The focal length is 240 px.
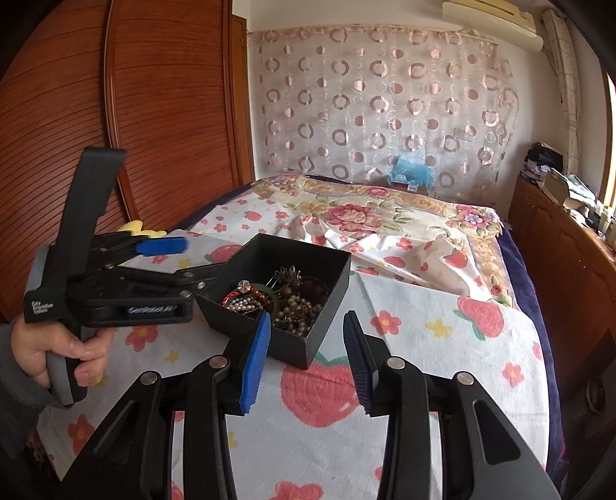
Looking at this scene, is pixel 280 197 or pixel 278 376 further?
pixel 280 197

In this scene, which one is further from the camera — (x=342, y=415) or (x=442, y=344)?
(x=442, y=344)

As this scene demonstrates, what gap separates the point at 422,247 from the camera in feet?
2.61

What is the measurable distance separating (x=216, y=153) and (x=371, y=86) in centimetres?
132.9

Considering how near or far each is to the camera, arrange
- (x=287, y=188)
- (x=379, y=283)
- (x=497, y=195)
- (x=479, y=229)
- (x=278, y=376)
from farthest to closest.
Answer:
1. (x=497, y=195)
2. (x=287, y=188)
3. (x=479, y=229)
4. (x=379, y=283)
5. (x=278, y=376)

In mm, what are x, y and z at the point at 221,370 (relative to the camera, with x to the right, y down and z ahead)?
(-29, 38, 72)

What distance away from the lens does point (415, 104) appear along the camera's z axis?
4.658 ft

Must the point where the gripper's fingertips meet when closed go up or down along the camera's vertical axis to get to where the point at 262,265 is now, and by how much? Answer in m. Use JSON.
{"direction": "up", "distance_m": 0.028}

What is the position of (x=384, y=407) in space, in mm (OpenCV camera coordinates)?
(26, 50, 65)

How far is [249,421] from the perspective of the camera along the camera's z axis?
166 millimetres

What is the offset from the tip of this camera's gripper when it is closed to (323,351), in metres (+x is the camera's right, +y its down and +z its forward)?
(0.016, 0.056, 0.097)

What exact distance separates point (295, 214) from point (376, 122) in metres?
1.22

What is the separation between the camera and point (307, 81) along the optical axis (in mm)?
1601

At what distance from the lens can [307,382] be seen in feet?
0.65

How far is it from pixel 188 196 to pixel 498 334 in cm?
119.7

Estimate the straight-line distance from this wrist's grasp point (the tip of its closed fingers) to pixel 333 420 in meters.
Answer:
0.11

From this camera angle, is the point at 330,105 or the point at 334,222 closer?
the point at 334,222

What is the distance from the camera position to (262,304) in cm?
26.3

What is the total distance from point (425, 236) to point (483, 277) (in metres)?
0.31

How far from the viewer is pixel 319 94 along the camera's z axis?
5.403 feet

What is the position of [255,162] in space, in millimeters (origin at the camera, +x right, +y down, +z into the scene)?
(-531, -985, 2243)

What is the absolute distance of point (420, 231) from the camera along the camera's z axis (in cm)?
94.2

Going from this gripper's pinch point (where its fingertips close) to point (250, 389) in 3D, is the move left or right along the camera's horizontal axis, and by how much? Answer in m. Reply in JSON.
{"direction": "left", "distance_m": 0.021}

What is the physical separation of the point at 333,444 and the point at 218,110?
1355 millimetres

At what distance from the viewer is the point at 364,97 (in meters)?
1.54

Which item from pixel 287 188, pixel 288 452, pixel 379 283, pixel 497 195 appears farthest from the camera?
pixel 497 195

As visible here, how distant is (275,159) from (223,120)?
1114 millimetres
